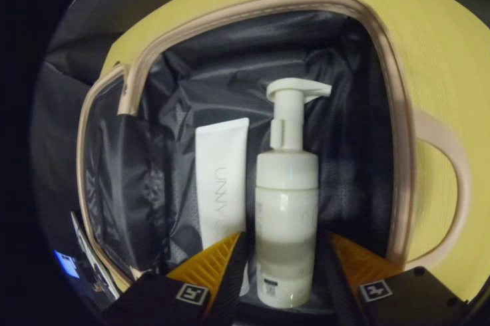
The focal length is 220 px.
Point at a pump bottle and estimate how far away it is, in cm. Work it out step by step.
Location: (286, 215)
Edge pixels: (255, 190), (318, 196)
Span in pixels = sqrt((318 - 255)**2 + (196 - 190)**2) = 63 px
Physical span ~ 3.7 cm
Distance = focal length * physical span / span in pixels = 220 * 3.7 / 63 = 12.9 cm
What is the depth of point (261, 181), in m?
0.127
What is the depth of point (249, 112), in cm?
17.9
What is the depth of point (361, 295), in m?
0.065
